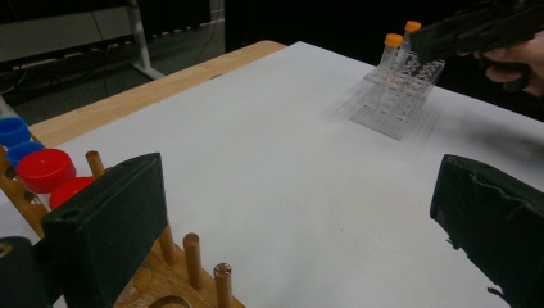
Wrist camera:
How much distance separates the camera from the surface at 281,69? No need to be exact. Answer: 54 cm
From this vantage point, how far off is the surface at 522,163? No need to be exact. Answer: 38 cm
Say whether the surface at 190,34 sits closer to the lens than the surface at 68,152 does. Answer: no
